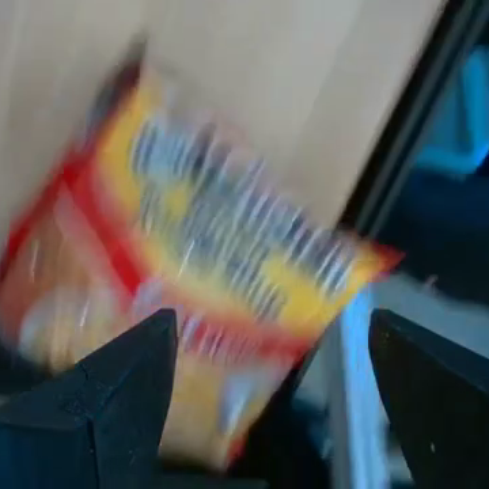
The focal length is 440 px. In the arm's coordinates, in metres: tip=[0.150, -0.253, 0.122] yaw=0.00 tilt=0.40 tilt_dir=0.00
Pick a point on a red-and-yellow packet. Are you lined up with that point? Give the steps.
Red-and-yellow packet: pixel (186, 258)
Where the gripper would land: (169, 223)
Gap right in the image ≈ 0.006 m
Gap up in the image ≈ -0.016 m
Image right, in the arm's axes = (cos(yaw), sin(yaw)) = (cos(0.00), sin(0.00)) = (1.000, 0.000)
Image up, in the arm's axes = (-sin(yaw), cos(yaw)) = (0.000, 1.000)
Move = gap right · image right + gap up · image up = 0.006 · (1.000, 0.000) + (-0.016) · (0.000, 1.000) = (0.006, -0.016) m
Goal = tip + move = (0.150, -0.253) + (0.006, -0.016) = (0.156, -0.269) m
Distance to move = √(0.006² + (-0.016)²) = 0.017 m
Lined up (within 0.02 m)? 0.017 < 0.02, so yes
